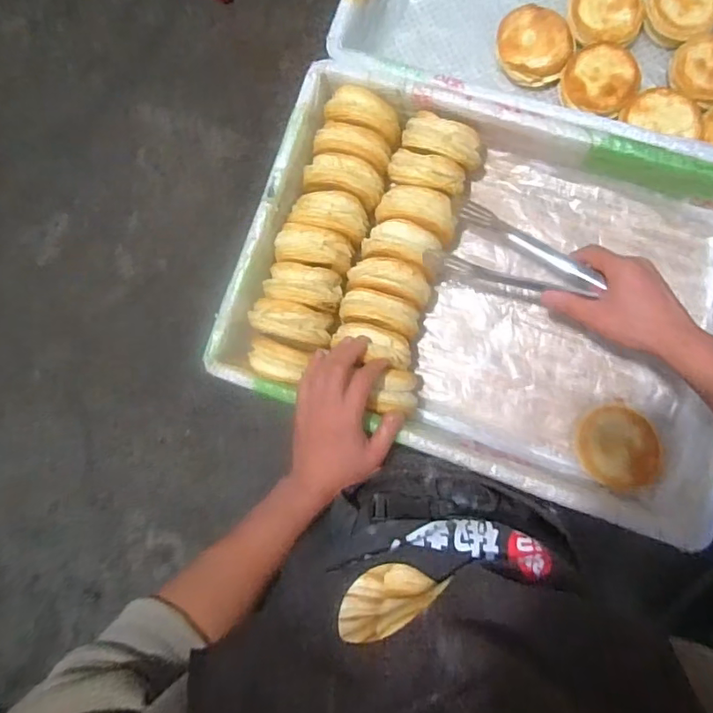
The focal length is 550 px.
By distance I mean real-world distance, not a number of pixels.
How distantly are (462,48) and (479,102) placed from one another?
0.190m

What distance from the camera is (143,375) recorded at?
176.0cm

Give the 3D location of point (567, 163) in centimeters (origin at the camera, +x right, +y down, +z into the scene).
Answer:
(26.3, -24.2, 63.7)

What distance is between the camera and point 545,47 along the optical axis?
66.3 cm

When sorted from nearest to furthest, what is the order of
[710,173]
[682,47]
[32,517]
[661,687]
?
1. [661,687]
2. [710,173]
3. [682,47]
4. [32,517]

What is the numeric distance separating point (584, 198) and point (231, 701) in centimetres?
65.0

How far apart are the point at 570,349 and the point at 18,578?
186.5 cm

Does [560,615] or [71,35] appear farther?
[71,35]

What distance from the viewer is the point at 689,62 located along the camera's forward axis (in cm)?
63.0

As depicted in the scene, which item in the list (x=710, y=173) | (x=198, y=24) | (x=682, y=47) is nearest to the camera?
(x=710, y=173)

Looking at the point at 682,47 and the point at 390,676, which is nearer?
the point at 390,676

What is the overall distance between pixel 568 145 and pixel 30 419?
1.857 meters

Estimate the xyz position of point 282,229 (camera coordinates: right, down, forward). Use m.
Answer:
(-0.092, -0.165, 0.694)

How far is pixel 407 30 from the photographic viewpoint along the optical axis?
29.16 inches

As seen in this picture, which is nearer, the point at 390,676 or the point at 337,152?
the point at 390,676

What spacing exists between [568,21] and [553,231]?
280 mm

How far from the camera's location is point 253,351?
2.271 ft

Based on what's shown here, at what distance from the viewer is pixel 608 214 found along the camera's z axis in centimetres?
68.2

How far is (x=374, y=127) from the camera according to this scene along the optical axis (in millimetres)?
664

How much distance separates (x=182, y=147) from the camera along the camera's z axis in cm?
169.2

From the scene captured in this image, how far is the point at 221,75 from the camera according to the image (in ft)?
5.518

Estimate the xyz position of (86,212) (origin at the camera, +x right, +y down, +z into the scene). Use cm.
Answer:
(-82.1, -45.3, 172.4)

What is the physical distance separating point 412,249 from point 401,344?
115 millimetres
